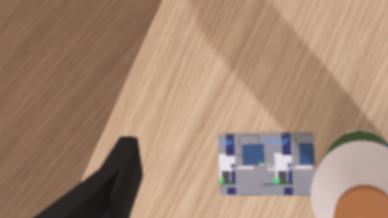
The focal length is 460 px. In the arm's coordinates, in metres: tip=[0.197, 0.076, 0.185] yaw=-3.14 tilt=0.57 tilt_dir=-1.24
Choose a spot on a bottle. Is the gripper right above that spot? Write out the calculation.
Bottle: pixel (365, 206)
Where the gripper would land: (326, 122)
Error right in the picture ≈ 0.027 m
Error up in the picture ≈ -0.028 m
Picture right, in the arm's axes = (cos(yaw), sin(yaw)) = (cos(-3.14), sin(-3.14)) = (-1.000, -0.002)
Picture up, in the arm's axes = (-sin(yaw), cos(yaw)) = (0.002, -1.000)
Move = error right × picture right + error up × picture up = 0.027 × (-1.000, -0.002) + (-0.028) × (0.002, -1.000) = (-0.027, 0.028) m
Target = tip + move = (0.197, 0.076) + (-0.027, 0.028) = (0.170, 0.104) m
Length of the move = √((-0.027)² + 0.028²) = 0.039 m
Lined up (within 0.02 m)? 0.039 ≥ 0.02, so no
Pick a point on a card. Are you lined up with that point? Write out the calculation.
Card: pixel (266, 164)
Where the gripper would land: (326, 122)
Error right in the picture ≈ -0.053 m
Error up in the picture ≈ -0.036 m
Picture right, in the arm's axes = (cos(yaw), sin(yaw)) = (cos(-3.14), sin(-3.14)) = (-1.000, -0.002)
Picture up, in the arm's axes = (-sin(yaw), cos(yaw)) = (0.002, -1.000)
Move = error right × picture right + error up × picture up = -0.053 × (-1.000, -0.002) + (-0.036) × (0.002, -1.000) = (0.053, 0.036) m
Target = tip + move = (0.197, 0.076) + (0.053, 0.036) = (0.250, 0.112) m
Length of the move = √(0.053² + 0.036²) = 0.064 m
Lined up (within 0.02 m)? 0.064 ≥ 0.02, so no
